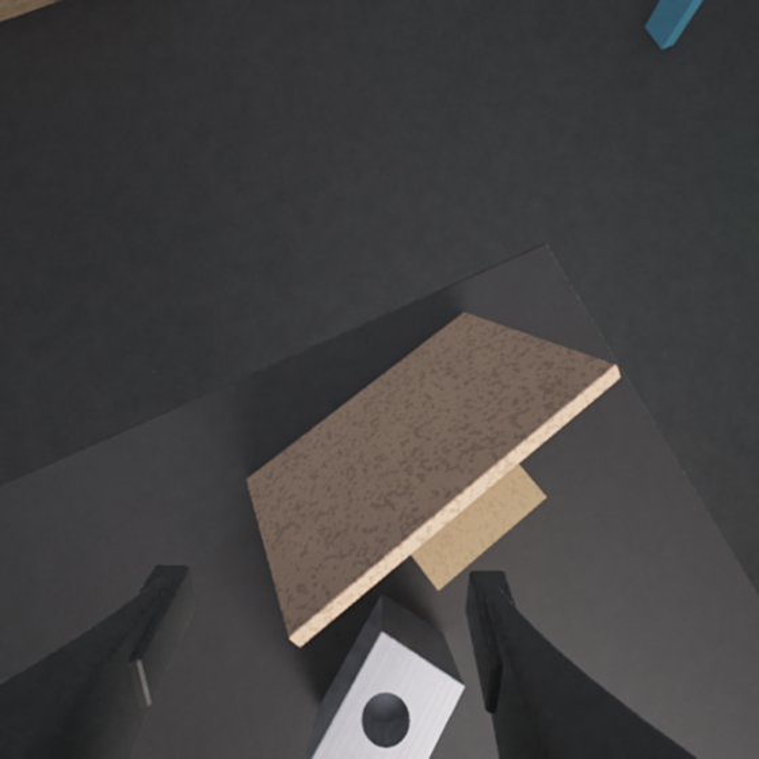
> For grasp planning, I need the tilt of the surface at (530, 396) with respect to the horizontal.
about 50°
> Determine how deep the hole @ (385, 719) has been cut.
about 21 mm
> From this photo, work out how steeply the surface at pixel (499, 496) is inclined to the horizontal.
about 0°
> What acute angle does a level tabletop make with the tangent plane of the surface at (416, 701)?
about 0°
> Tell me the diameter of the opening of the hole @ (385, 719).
about 21 mm
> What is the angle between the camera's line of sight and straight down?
about 13°
